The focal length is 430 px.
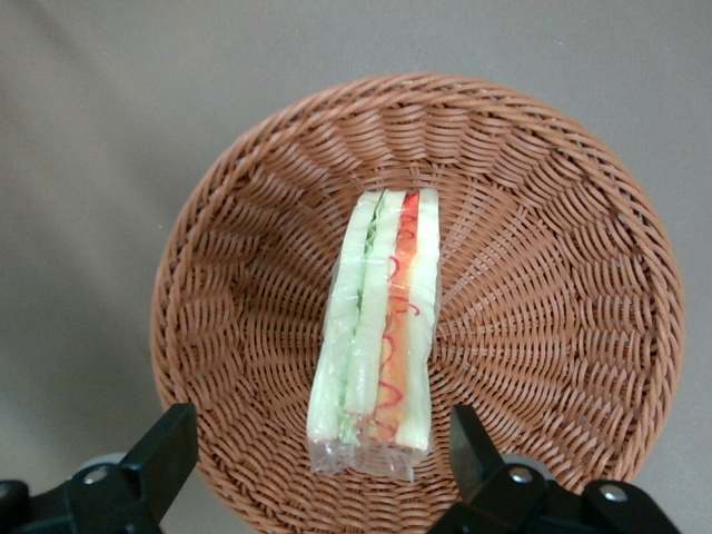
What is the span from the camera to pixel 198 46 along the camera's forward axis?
266 millimetres

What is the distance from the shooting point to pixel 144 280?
0.972 feet

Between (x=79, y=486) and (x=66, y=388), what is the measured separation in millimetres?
265

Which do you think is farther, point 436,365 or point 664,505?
point 664,505

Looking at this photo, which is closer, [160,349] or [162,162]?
[160,349]

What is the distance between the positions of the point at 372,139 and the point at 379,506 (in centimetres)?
23.6

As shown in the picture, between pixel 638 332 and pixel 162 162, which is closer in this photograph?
pixel 638 332

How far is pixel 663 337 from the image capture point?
22.7 cm

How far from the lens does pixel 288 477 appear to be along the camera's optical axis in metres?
0.281

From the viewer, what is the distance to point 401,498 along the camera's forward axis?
11.48 inches

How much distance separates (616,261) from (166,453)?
0.783 feet

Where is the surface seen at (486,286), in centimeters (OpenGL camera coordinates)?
(8.1, -0.9, -27.4)

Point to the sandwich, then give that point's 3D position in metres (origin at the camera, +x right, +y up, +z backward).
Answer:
[378,329], at (0.009, -0.025, -0.190)

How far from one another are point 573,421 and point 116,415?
319mm

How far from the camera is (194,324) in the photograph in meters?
0.256

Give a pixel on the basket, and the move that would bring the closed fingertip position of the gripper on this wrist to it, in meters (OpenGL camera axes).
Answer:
[556, 289], offset (0.136, 0.042, -0.107)

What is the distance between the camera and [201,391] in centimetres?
26.2

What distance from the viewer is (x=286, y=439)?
294 millimetres

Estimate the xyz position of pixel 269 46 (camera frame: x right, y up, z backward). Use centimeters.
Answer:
(-5.5, 13.9, -26.4)
